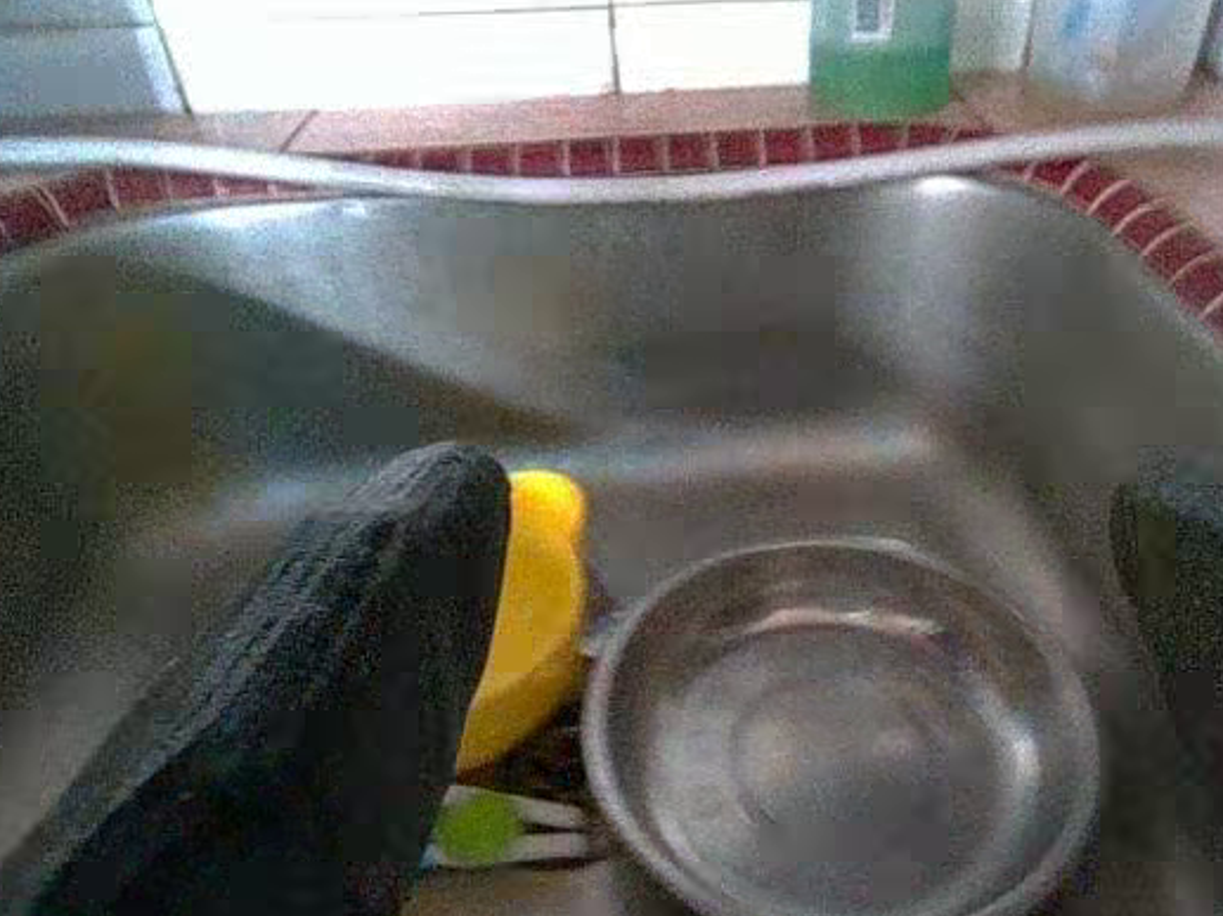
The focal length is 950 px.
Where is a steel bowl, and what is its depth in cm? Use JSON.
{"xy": [843, 742], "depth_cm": 31.4}
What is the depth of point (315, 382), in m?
0.378
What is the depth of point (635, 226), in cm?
35.7
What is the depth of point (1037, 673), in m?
0.321
